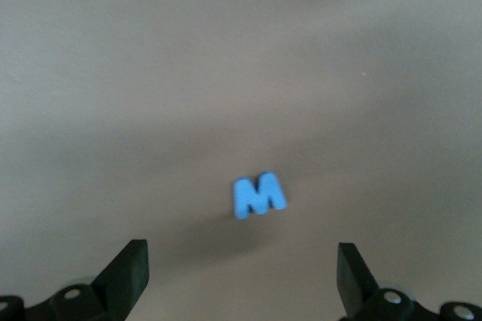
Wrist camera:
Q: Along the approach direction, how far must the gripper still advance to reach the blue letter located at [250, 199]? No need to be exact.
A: About 7 cm.
